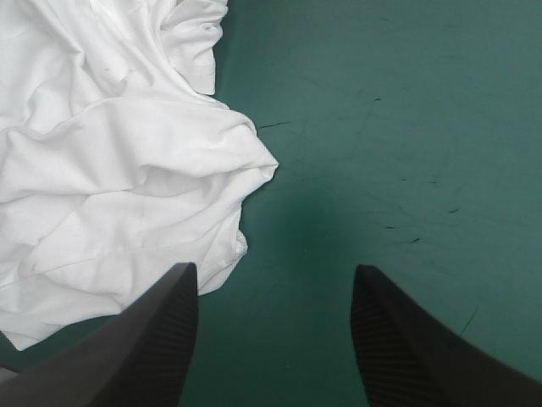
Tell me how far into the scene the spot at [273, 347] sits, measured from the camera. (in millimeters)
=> ~289 mm
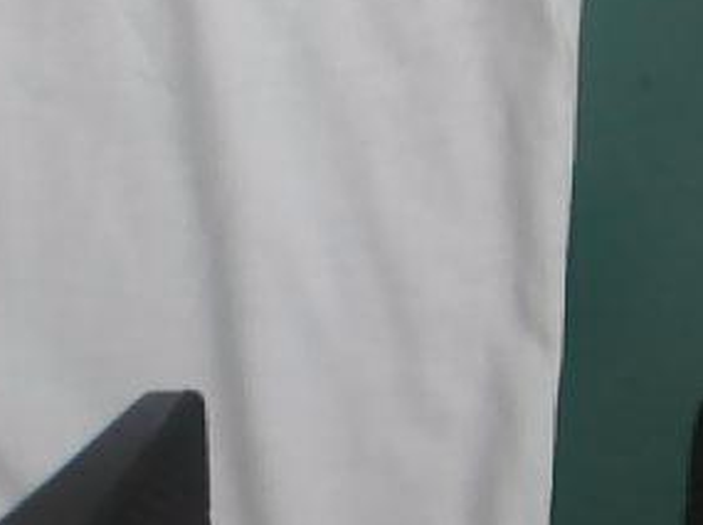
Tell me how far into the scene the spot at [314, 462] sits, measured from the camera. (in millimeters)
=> ~285 mm
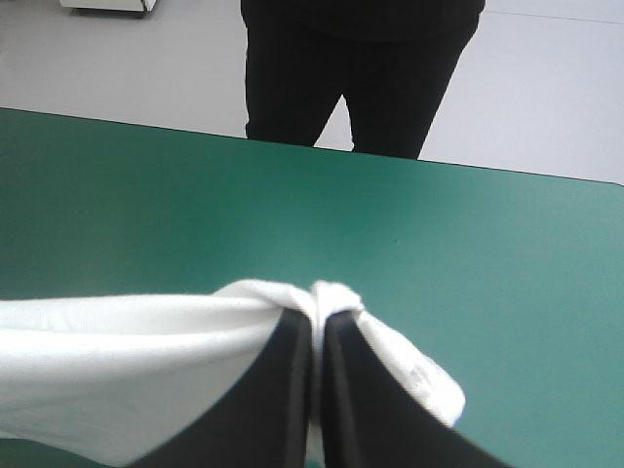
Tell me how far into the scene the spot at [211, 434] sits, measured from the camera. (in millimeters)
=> ~66 mm
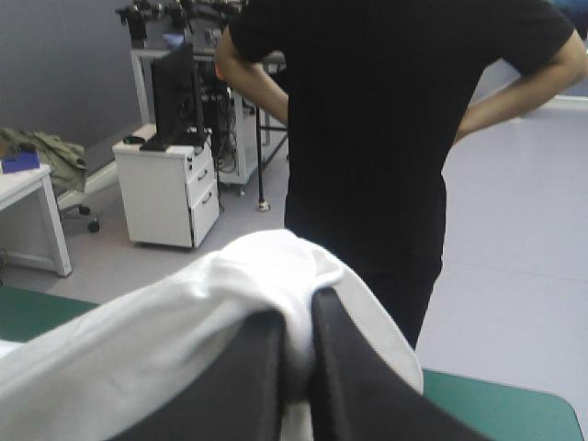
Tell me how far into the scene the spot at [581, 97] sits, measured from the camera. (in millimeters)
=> ~4915 mm
